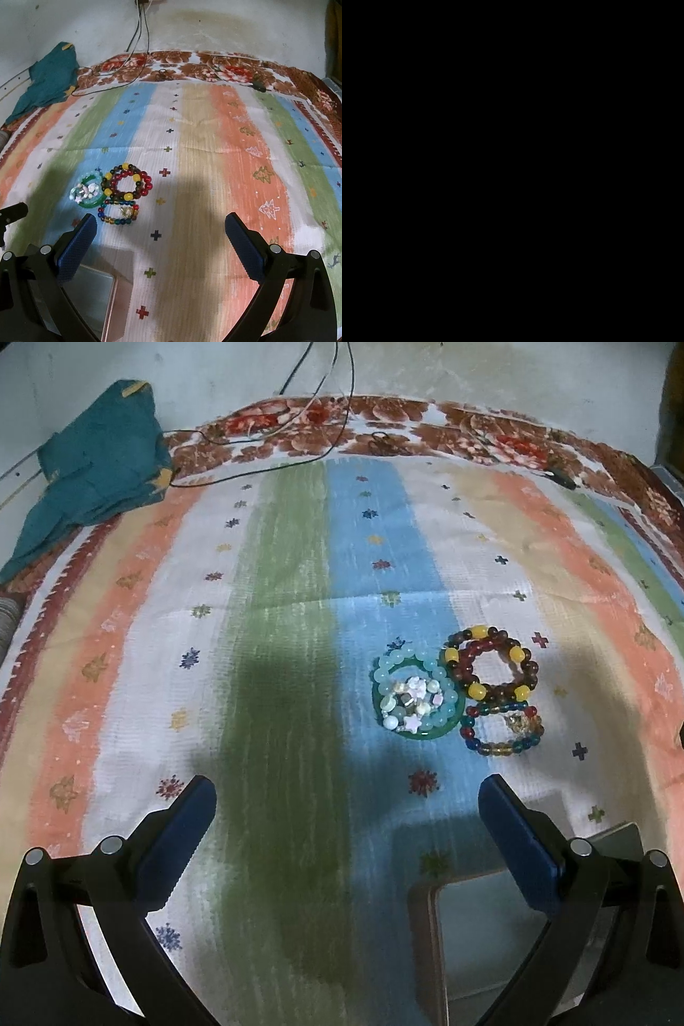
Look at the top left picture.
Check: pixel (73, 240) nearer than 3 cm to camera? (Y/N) N
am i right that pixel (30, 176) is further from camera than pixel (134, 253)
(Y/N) Y
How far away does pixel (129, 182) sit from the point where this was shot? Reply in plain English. Estimated at 28.3 cm.
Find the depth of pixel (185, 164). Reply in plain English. Roughly 29.8 cm from the viewpoint.
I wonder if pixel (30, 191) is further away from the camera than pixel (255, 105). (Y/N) N
